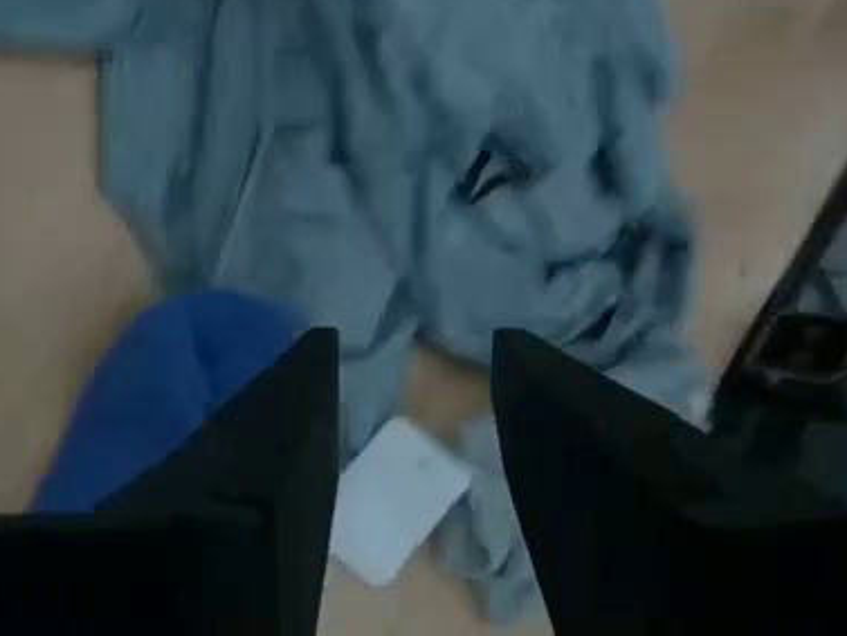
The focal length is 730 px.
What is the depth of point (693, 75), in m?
0.36
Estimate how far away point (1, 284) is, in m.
0.20
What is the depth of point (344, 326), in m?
0.24
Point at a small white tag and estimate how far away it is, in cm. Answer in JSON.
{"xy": [392, 500], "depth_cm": 25.0}
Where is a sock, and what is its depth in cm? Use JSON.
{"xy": [178, 398], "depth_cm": 20.6}
